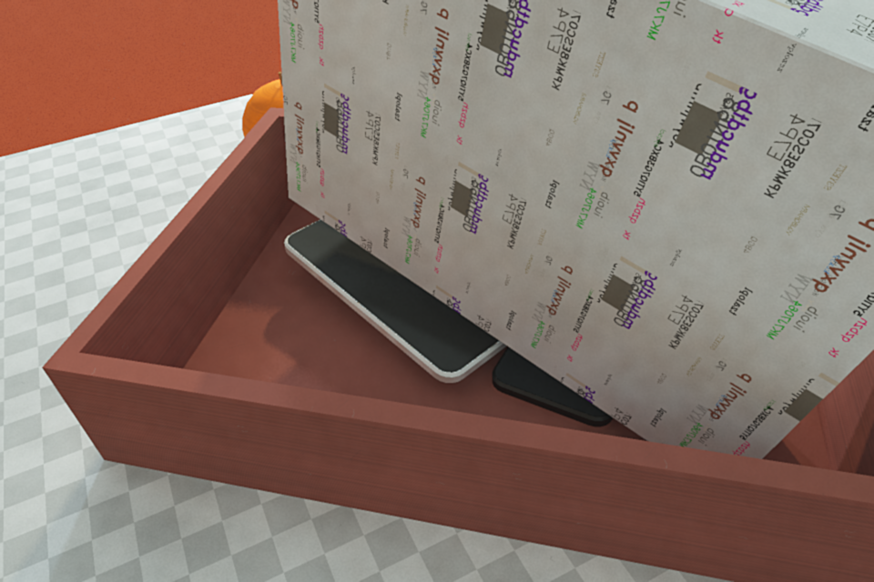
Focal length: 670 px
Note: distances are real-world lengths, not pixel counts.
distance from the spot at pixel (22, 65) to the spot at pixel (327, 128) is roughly 355.8 centimeters
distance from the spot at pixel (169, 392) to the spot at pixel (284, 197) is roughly 24.1 centimeters
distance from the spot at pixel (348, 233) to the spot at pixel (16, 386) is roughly 22.1 centimeters
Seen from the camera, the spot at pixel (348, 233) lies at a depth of 40.3 centimeters.
